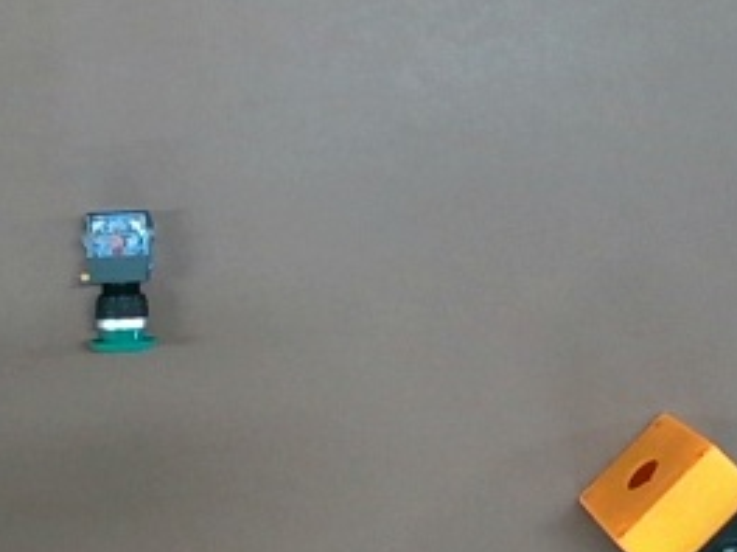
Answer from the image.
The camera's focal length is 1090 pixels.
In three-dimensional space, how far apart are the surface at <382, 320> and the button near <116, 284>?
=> 15.2 cm
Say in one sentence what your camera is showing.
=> A plain grey-brown surface with a small device with a green cap lying on the left and an orange-yellow block in the lower right corner.
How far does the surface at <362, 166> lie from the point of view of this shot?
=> 61.4 cm
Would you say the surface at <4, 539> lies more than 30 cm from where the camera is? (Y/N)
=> Y
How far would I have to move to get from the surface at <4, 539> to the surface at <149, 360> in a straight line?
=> 13.6 cm
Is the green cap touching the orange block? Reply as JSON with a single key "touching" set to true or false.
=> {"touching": false}
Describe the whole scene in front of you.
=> I'm looking at a mostly empty grey-brown surface. On the left lies a small part with a bluish, see-through-looking block at one end, a black ribbed collar and a flat green cap at the other. In the lower right corner an orange-yellow block with a dark hole in one face is partly cut off by the edge of the picture, with something dark beside it.
